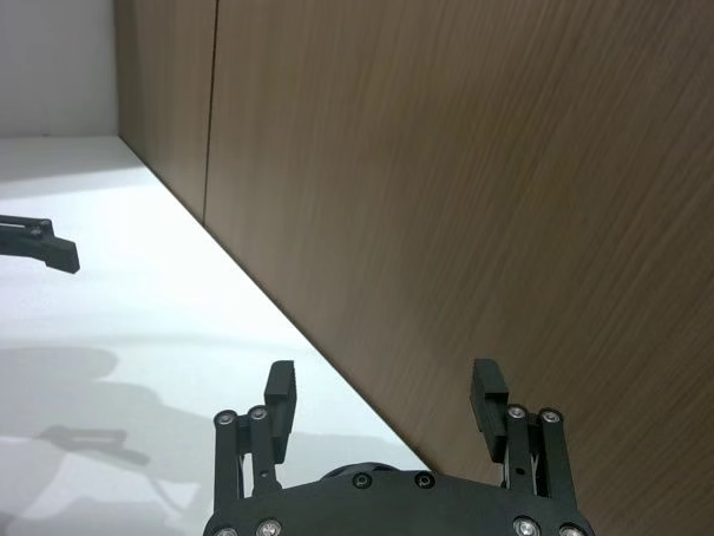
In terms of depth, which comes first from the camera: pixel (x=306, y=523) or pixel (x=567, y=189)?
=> pixel (x=306, y=523)
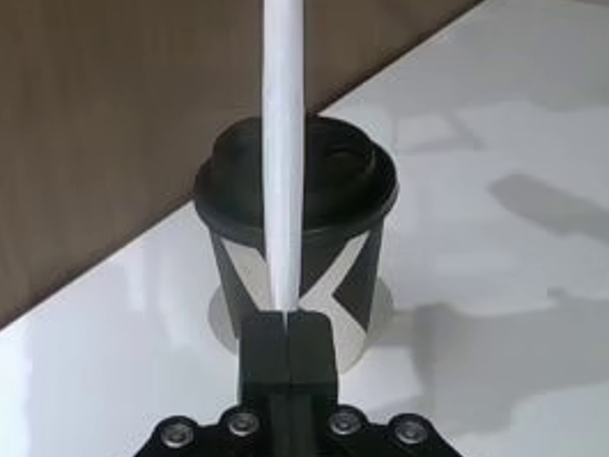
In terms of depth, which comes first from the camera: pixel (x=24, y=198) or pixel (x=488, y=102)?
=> pixel (x=24, y=198)
